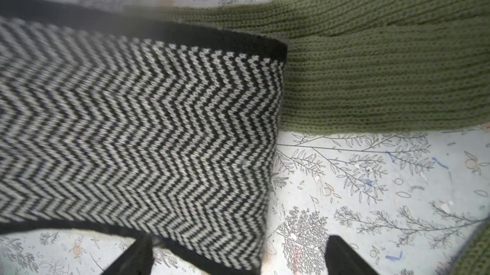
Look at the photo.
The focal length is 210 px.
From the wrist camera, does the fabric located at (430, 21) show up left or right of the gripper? Right
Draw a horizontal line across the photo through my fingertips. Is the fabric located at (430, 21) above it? Yes
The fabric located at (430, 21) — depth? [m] Roughly 0.180 m
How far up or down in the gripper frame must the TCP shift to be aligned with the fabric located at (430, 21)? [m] Up by 0.084 m
